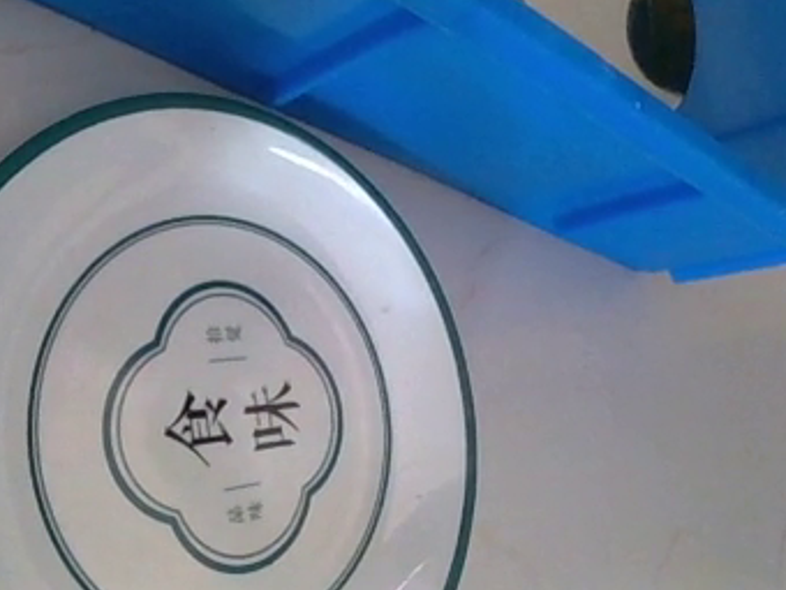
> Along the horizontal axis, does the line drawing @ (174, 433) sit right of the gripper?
no
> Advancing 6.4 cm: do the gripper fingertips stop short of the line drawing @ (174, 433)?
yes
